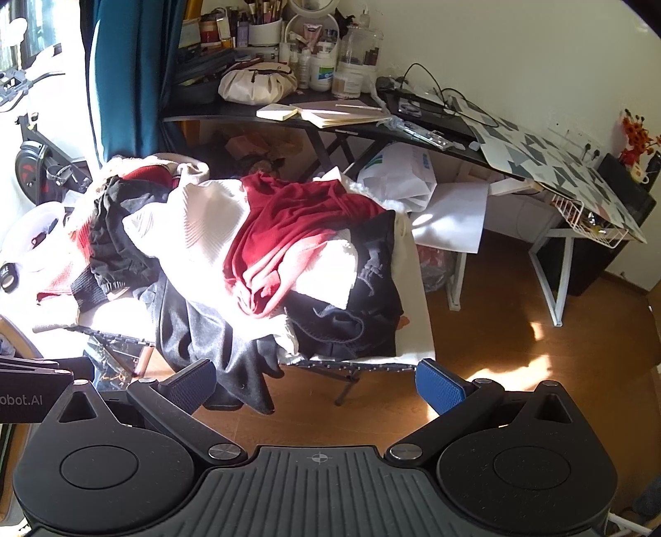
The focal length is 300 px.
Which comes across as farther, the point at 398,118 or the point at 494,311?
the point at 494,311

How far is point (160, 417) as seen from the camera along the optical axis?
0.219ft

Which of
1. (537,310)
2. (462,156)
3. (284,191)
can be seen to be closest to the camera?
(284,191)

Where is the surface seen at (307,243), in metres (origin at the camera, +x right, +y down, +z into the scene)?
(-0.011, -0.070, 0.500)

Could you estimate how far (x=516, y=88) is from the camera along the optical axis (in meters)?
0.962

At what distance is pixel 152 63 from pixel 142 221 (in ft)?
1.514

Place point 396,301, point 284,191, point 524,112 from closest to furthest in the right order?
1. point 396,301
2. point 284,191
3. point 524,112

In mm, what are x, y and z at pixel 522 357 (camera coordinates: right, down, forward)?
(964, 328, 1175)

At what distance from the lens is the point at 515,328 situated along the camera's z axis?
4.168 ft

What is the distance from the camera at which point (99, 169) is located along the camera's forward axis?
0.783m

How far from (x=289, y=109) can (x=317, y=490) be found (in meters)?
0.878

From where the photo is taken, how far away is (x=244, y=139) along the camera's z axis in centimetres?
114.6

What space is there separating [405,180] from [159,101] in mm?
909

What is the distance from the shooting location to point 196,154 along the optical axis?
1.039 m

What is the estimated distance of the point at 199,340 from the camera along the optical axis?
54.9 cm

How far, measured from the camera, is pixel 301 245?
0.500 meters

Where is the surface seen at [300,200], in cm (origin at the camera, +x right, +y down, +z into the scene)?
(-3.0, -18.0, 63.2)

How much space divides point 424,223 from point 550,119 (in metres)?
0.928

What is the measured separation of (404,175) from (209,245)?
0.820 metres

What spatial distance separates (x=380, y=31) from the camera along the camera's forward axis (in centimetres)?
82.2

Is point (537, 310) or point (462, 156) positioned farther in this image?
point (537, 310)

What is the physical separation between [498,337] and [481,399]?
141.6 cm

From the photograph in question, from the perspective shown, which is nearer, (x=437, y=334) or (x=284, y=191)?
(x=284, y=191)
